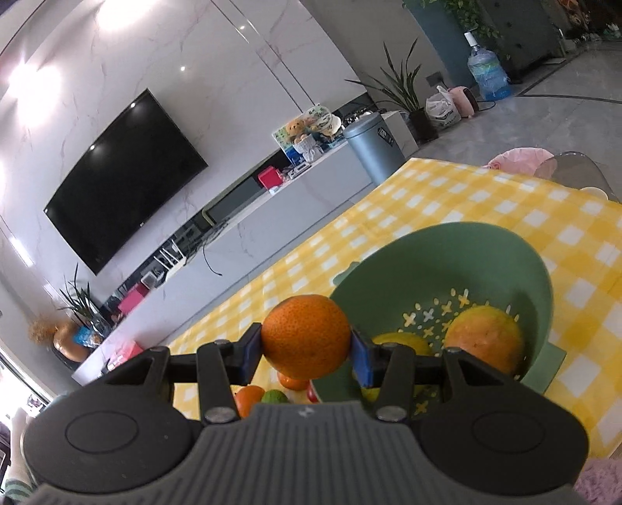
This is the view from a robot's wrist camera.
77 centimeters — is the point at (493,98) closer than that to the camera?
No
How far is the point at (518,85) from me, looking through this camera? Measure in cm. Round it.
160 centimeters
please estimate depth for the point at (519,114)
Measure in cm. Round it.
128 centimeters
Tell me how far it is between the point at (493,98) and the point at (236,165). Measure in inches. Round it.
78 inches
